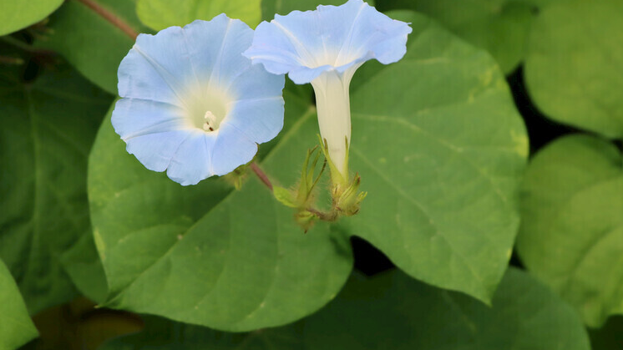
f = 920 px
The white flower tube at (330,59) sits 0.23m from the camera.
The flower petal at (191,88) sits 0.24m from the camera.
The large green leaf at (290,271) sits 0.27m from the camera.
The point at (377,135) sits 0.29m from the camera.
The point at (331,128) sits 0.23m from the camera.
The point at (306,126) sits 0.29m from the camera.
